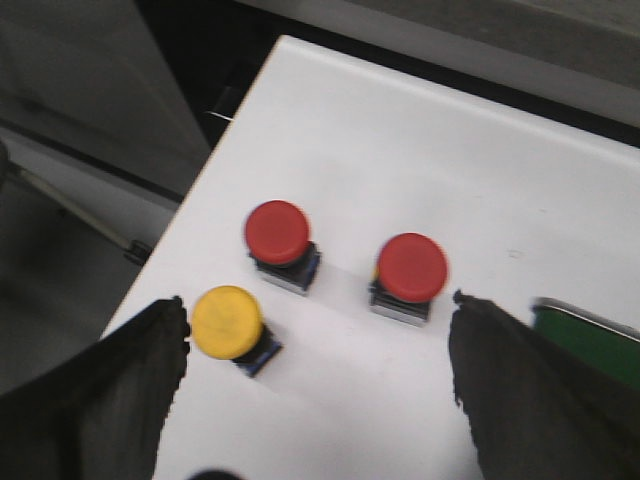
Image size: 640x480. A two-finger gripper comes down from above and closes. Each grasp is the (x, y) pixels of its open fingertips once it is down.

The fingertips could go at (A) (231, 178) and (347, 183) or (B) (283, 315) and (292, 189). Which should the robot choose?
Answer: B

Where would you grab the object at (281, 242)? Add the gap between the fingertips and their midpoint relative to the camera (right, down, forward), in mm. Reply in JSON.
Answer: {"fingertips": [[236, 265], [328, 232]], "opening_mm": 60, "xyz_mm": [-23, 19, 301]}

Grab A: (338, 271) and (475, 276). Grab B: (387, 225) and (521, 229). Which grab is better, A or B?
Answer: A

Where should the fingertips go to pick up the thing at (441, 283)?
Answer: [[358, 263], [459, 300]]

